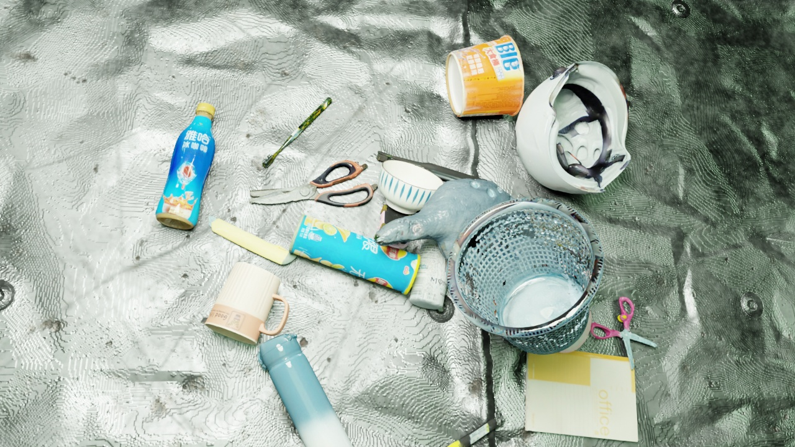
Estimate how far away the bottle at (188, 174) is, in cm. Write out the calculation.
Opposite edges: (205, 103), (173, 228)
Actual size across the view ~ 21.5 cm
Apparent size = sqrt((205 - 173)**2 + (228 - 103)**2) = 129 px
Focal length ~ 570 px
Depth = focal length * actual size / apparent size = 570 * 21.5 / 129 = 95.0 cm
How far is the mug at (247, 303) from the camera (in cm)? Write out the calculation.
Opposite edges: (270, 272), (236, 340)
Actual size across the view ~ 11.8 cm
Apparent size = sqrt((270 - 236)**2 + (340 - 272)**2) = 76 px
Depth = focal length * actual size / apparent size = 570 * 11.8 / 76 = 88.5 cm
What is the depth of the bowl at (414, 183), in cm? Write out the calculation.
Opposite edges: (382, 162), (435, 191)
Actual size across the view ~ 10.6 cm
Apparent size = sqrt((435 - 382)**2 + (191 - 162)**2) = 60 px
Depth = focal length * actual size / apparent size = 570 * 10.6 / 60 = 100.7 cm
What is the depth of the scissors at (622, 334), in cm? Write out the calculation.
Opposite edges: (591, 323), (633, 368)
Actual size across the view ~ 11.3 cm
Apparent size = sqrt((633 - 591)**2 + (368 - 323)**2) = 62 px
Depth = focal length * actual size / apparent size = 570 * 11.3 / 62 = 103.9 cm
